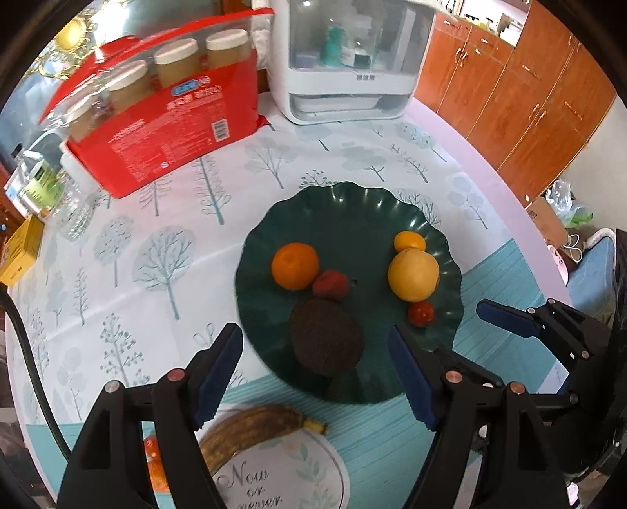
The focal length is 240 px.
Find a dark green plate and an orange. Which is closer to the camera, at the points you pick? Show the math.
Dark green plate: pixel (351, 223), depth ≈ 27.7 cm
Orange: pixel (294, 267), depth ≈ 22.0 cm
Comparison: 22.0 < 27.7
Closer to the camera: orange
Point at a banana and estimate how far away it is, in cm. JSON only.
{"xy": [258, 425], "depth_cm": 16.9}
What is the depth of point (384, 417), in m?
0.201
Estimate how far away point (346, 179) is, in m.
0.317
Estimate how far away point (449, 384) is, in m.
0.068
